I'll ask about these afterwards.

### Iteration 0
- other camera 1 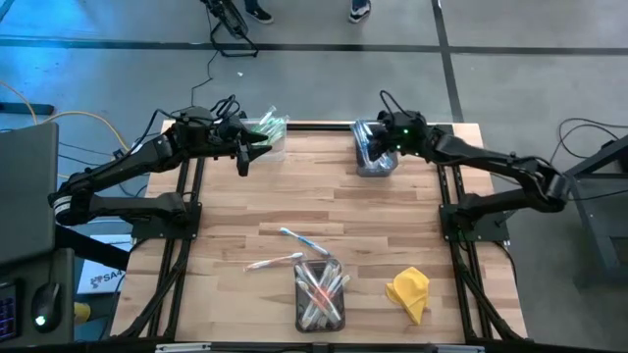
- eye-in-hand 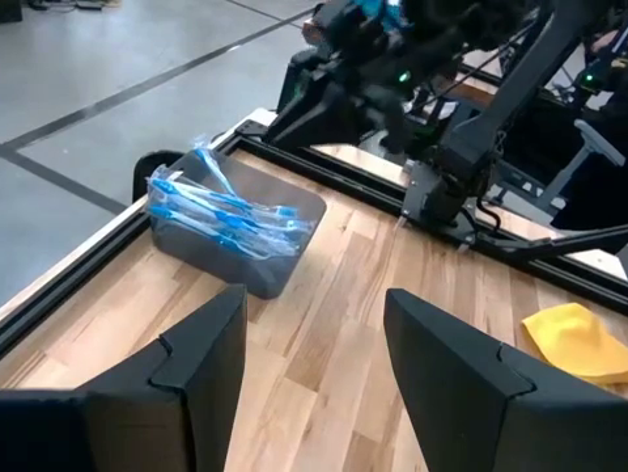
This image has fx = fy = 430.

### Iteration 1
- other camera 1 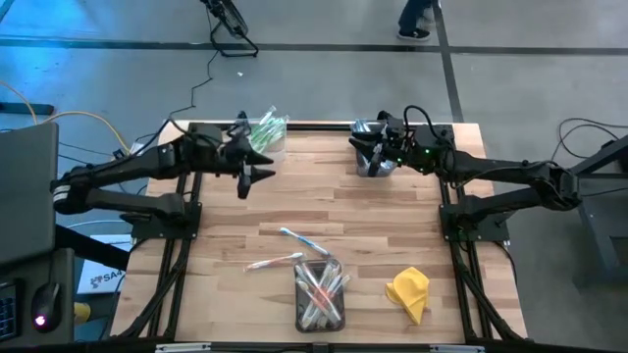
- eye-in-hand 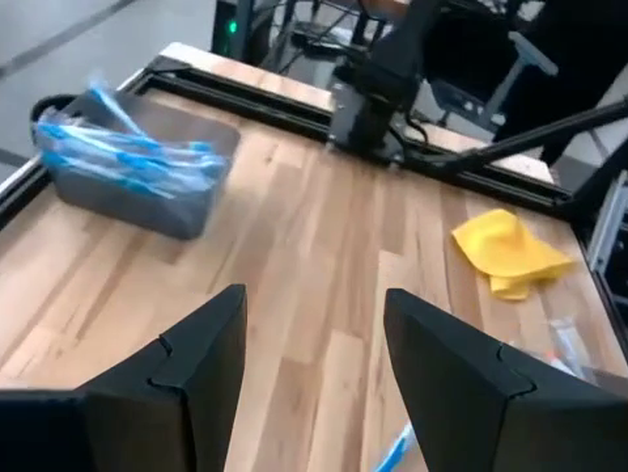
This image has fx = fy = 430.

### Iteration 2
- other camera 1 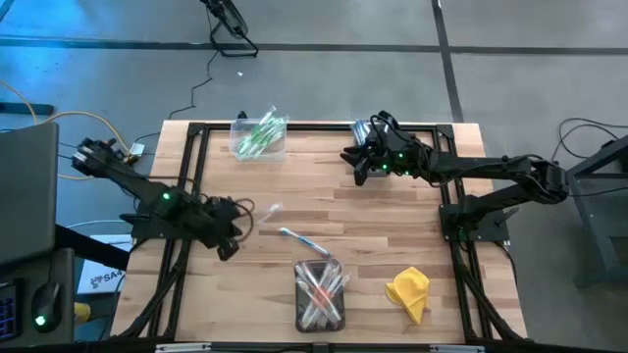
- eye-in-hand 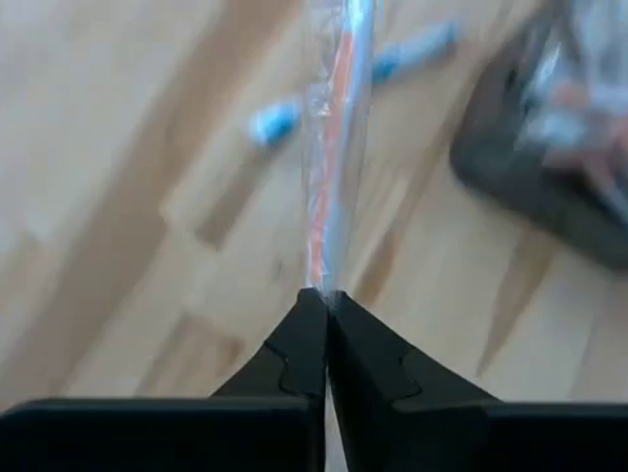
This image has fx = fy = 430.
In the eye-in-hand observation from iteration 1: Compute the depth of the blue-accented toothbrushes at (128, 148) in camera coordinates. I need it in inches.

17.8

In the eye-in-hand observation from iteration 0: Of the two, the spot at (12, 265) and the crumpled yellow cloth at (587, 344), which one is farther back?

spot at (12, 265)

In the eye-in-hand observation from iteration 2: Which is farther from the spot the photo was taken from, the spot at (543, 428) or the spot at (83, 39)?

spot at (83, 39)

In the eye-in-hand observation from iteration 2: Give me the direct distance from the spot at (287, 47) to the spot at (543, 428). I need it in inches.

11.9

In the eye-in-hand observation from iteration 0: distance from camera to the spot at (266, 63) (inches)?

148.2

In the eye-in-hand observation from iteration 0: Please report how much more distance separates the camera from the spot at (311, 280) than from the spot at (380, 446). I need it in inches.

5.7

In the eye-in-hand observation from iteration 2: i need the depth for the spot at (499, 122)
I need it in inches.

10.9

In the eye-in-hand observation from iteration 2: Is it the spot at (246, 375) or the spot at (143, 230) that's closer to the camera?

spot at (246, 375)

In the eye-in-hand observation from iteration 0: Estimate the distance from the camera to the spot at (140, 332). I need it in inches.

16.7

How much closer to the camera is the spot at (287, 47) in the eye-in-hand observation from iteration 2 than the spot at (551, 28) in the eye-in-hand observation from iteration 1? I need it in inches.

55.1

